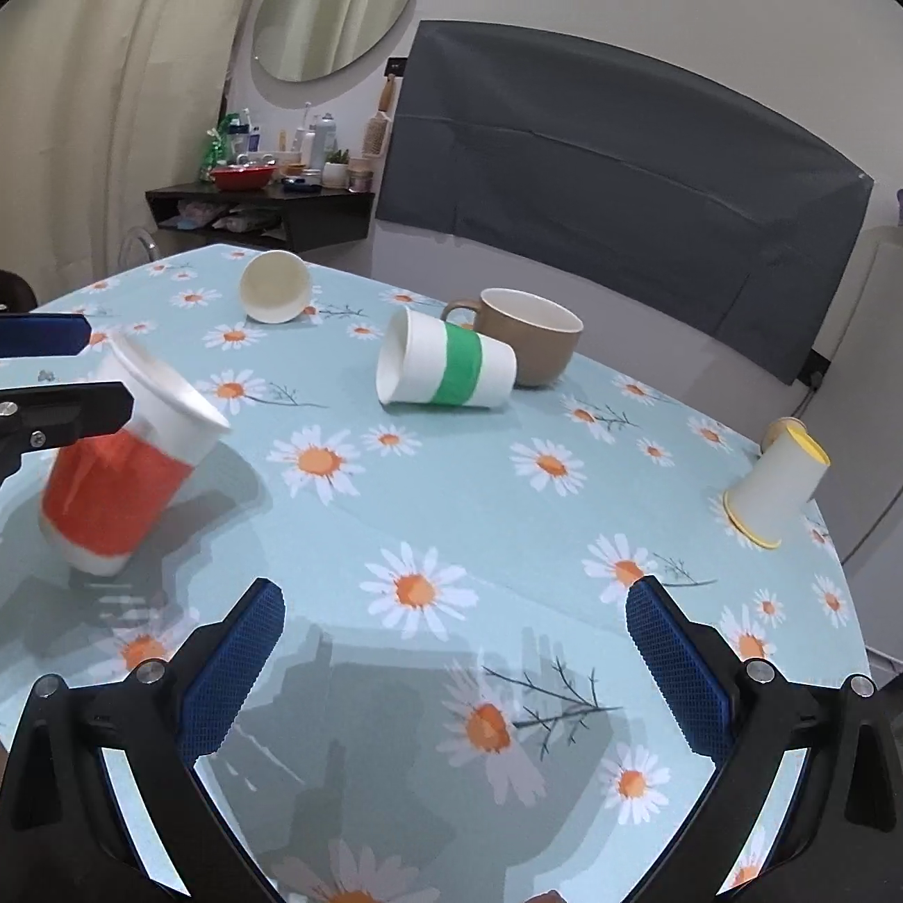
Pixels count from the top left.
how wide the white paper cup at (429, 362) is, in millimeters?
~58 mm
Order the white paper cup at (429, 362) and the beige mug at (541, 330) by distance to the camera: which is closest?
the white paper cup
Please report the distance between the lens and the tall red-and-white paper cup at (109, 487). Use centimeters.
~12.6 cm
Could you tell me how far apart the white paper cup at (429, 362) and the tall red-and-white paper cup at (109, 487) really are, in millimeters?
~208 mm
